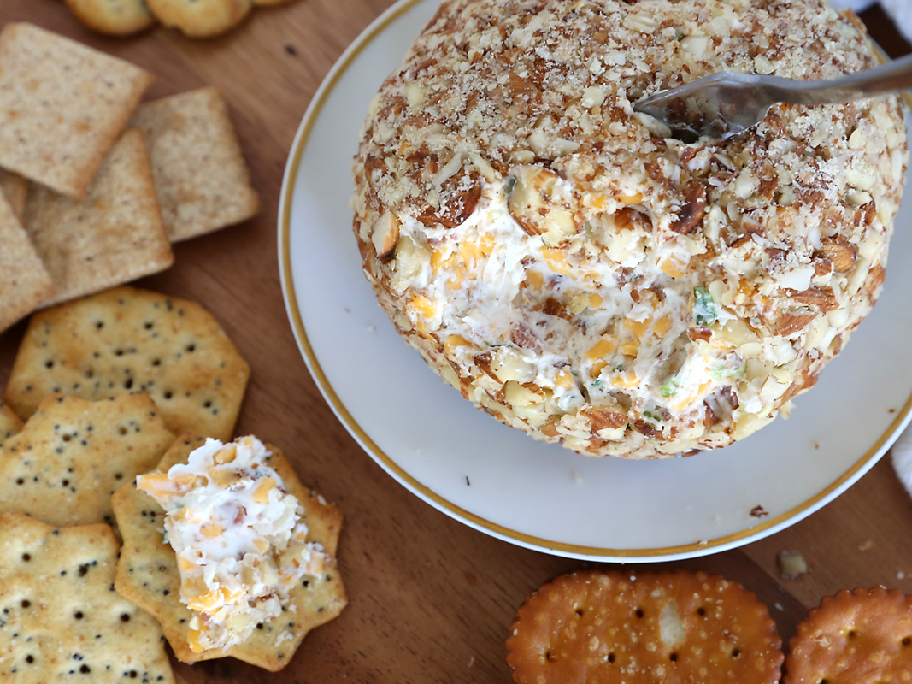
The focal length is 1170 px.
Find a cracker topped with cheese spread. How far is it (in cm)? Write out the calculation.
Location: (230, 551)
Edge pixels: (152, 473), (308, 631)
Span in the image = √((308 − 152)² + (631 − 473)²) = 222 px
Physical span ≈ 4.8 cm
Depth = focal length × physical span ÷ span in the image = 1170 × 4.8 ÷ 222 = 25.3 cm
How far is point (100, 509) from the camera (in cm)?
26.3
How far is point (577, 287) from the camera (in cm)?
21.7
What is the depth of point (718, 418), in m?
0.221
